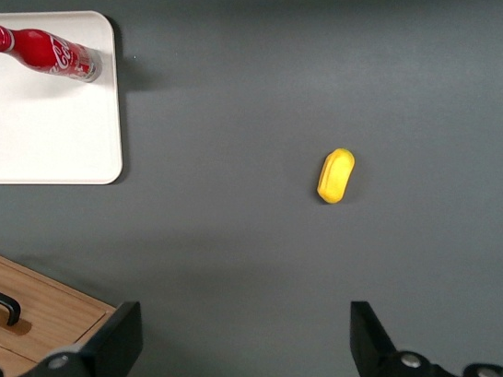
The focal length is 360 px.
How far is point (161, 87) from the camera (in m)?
0.561
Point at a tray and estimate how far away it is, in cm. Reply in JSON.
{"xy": [40, 131], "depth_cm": 57.8}
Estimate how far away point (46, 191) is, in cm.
59.5
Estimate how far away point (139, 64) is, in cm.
55.8
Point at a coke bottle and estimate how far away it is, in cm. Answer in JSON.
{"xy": [43, 50], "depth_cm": 43.9}
